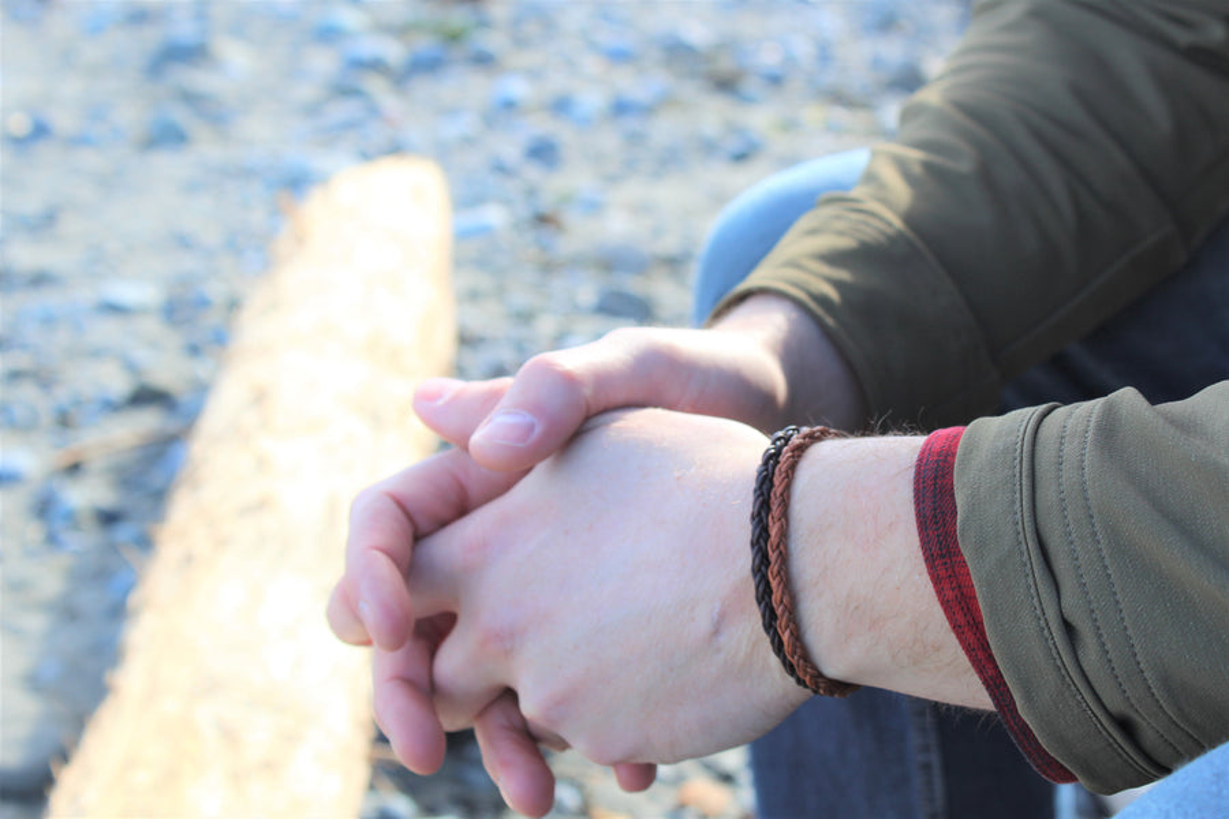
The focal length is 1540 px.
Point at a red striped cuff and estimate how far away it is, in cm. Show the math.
Pixel: (963, 588)
Edge pixels: (922, 447), (1050, 780)
Span in the image = √((1050 - 922)² + (780 - 447)²) = 357 px
Real span ≈ 8.8 cm
Distance = focal length × real span / span in the image = 1540 × 8.8 / 357 = 38.0 cm
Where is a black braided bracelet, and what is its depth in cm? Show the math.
Pixel: (762, 546)
Edge pixels: (773, 437), (798, 683)
Span in the image = √((798 - 773)² + (683 - 437)²) = 247 px
Real span ≈ 6.7 cm
Distance = focal length × real span / span in the image = 1540 × 6.7 / 247 = 41.8 cm
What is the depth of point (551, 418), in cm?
46.7
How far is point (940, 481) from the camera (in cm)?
38.8
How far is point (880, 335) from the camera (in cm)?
51.4
